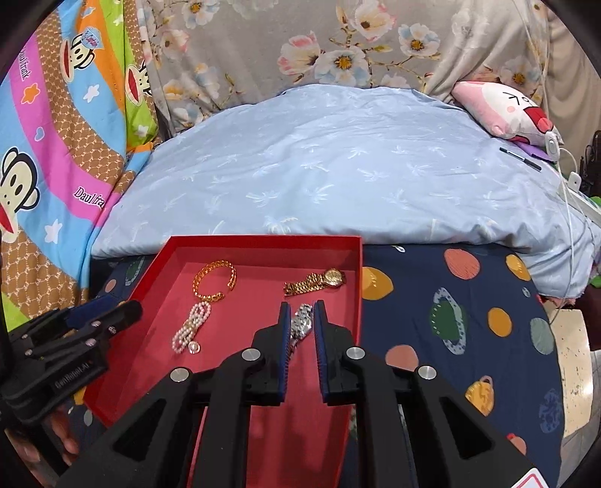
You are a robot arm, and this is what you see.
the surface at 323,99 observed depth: 72 cm
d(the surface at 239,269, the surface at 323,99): 75 cm
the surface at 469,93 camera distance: 52 cm
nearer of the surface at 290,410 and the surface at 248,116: the surface at 290,410
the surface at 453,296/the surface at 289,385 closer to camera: the surface at 289,385
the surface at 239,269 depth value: 27 cm
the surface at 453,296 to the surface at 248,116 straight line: 84 cm
